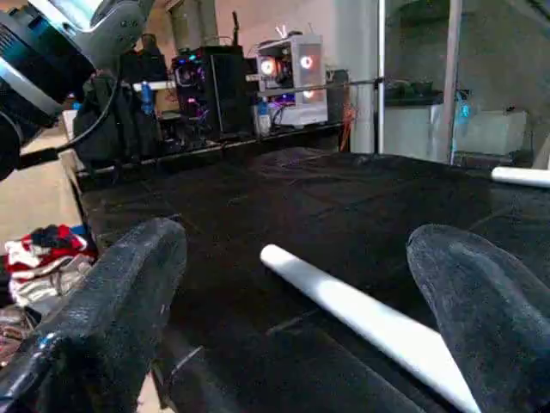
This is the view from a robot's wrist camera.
What's the depth of the point at [503, 242] in this frame, in centimetres? Number only.
Answer:
41.3
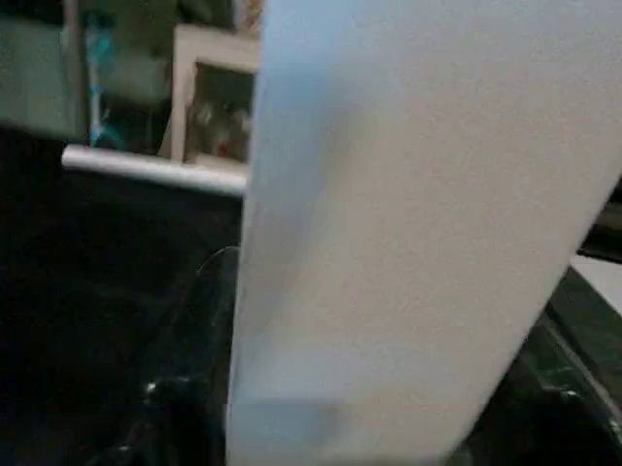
What's the depth of the point at [60, 442] in this frame, in centimetres? Number only.
Answer:
23.9
